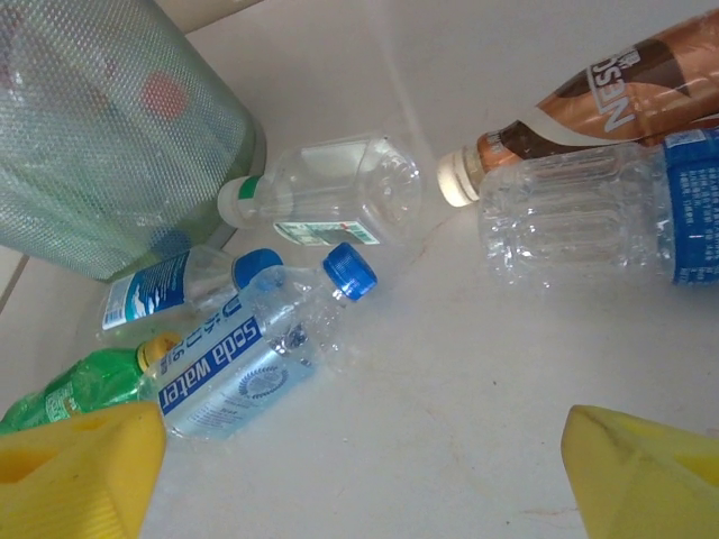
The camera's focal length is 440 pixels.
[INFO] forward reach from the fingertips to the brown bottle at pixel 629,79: 6 inches.
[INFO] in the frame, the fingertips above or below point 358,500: Above.
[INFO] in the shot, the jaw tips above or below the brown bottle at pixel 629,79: Below.
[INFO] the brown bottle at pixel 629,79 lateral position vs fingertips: Right: 5 inches.
